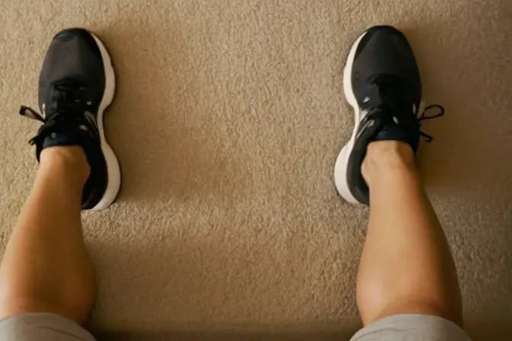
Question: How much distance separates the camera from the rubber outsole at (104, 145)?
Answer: Roughly 1.31 meters

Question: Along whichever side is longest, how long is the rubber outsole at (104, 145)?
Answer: Roughly 0.26 meters

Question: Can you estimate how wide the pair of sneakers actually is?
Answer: Roughly 0.63 meters

